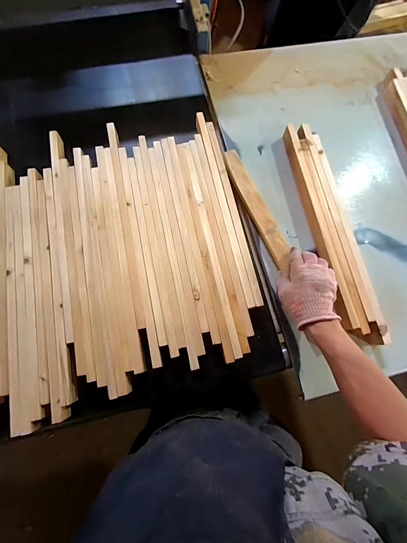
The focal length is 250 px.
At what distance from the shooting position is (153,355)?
47.5cm

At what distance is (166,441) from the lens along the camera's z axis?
1.183ft

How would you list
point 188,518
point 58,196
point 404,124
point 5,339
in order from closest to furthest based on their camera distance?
point 188,518 < point 5,339 < point 58,196 < point 404,124

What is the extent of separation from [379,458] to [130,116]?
34.28 inches

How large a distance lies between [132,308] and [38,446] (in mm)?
1170

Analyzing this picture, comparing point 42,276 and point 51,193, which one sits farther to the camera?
point 51,193

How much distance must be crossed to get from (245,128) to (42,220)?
53.1cm

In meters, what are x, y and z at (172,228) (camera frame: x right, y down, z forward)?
(-0.066, -0.092, 0.547)

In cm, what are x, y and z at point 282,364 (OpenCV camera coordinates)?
(16.1, 19.1, 51.8)

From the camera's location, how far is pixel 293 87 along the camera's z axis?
2.321 ft

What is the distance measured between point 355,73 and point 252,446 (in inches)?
37.18

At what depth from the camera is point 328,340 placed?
42.4cm

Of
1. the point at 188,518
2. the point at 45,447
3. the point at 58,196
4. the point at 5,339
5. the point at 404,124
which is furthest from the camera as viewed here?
the point at 45,447

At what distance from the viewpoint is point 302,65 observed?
709 millimetres

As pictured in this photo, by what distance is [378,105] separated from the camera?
693mm

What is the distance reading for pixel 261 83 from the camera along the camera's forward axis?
70.2cm

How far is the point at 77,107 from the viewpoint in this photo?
0.693 metres

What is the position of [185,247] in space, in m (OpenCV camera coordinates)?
(-0.039, -0.051, 0.537)

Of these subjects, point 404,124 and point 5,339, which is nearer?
point 5,339

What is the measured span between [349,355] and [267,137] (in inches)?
21.15

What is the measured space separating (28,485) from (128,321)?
127.2cm

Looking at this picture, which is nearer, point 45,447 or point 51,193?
point 51,193

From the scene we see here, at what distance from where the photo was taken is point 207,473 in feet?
0.962
